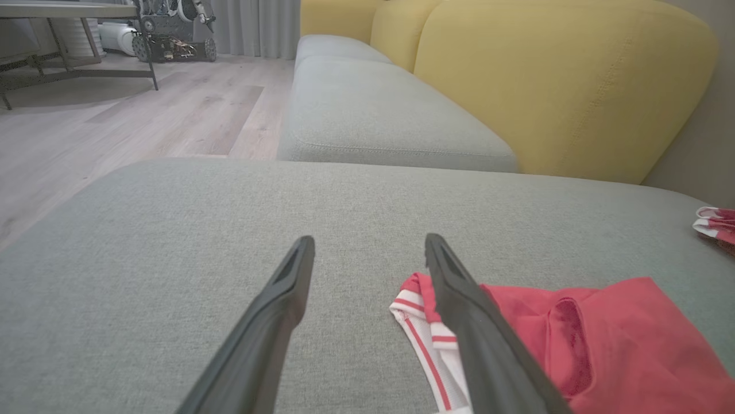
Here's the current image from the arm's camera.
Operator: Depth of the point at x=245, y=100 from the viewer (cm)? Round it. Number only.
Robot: 179
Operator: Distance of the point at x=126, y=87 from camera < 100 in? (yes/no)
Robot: yes
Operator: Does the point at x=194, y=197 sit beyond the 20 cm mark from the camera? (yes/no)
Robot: yes
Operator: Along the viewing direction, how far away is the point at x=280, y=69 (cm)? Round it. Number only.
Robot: 269
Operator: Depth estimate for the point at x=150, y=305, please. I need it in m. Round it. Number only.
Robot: 0.19
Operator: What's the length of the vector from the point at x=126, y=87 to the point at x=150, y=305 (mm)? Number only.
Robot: 2255
